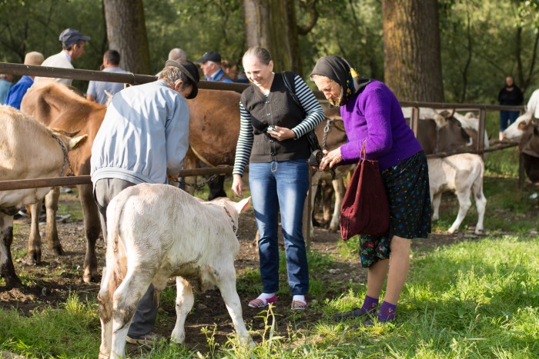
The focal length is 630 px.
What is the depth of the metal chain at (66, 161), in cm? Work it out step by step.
Edge pixels: (56, 135), (65, 175)
Actual size ≈ 34.5 cm
Size in pixels = sqrt((65 - 56)^2 + (175 - 135)^2) = 41 px
Depth = focal length * actual size / size in pixels = 630 * 34.5 / 41 = 530.1 cm
